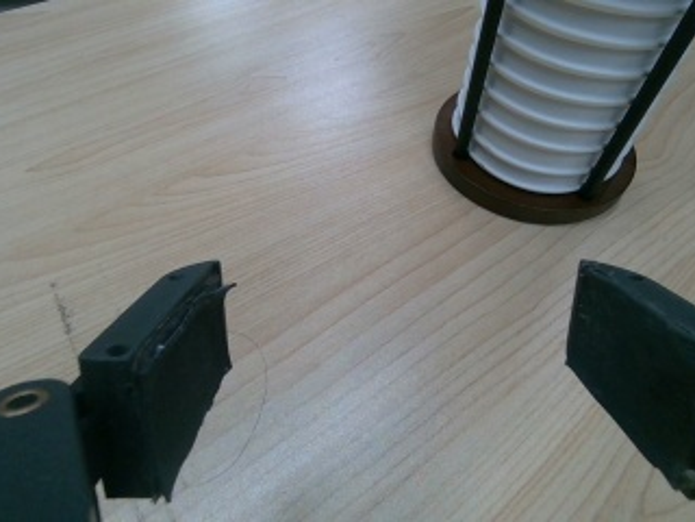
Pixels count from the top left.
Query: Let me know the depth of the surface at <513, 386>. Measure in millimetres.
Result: Depth: 182 millimetres.
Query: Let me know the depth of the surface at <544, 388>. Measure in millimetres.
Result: Depth: 181 millimetres.
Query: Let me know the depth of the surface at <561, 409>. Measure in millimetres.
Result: Depth: 176 millimetres.
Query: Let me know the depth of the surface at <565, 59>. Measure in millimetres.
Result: Depth: 178 millimetres.
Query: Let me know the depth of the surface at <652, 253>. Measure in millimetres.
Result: Depth: 221 millimetres.
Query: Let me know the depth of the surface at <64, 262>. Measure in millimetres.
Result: Depth: 211 millimetres.
